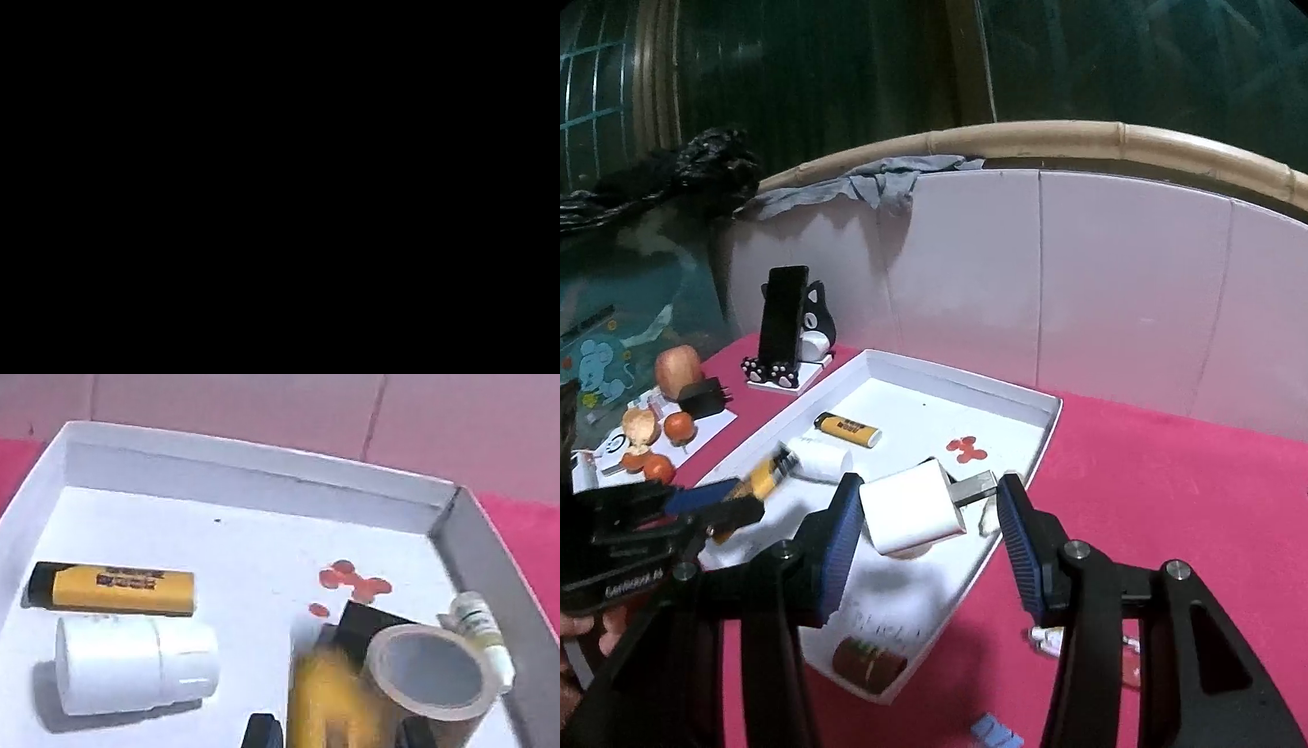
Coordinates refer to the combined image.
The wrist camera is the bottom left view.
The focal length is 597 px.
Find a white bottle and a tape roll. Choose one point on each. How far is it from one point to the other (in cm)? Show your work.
White bottle: at (130, 668), depth ≈ 19.6 cm
Tape roll: at (423, 678), depth ≈ 21.1 cm
Offset across the image ≈ 10.2 cm
Depth offset = 21.1 - 19.6 = 1.5 cm
Distance = sqrt(offset across the image^2 + depth offset^2) = sqrt(10.2^2 + 1.5^2) = 10.3 cm
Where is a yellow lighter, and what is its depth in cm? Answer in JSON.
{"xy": [116, 588], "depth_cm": 25.1}
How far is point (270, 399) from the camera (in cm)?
38.0
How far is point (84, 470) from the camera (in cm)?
32.0
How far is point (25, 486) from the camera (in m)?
0.248
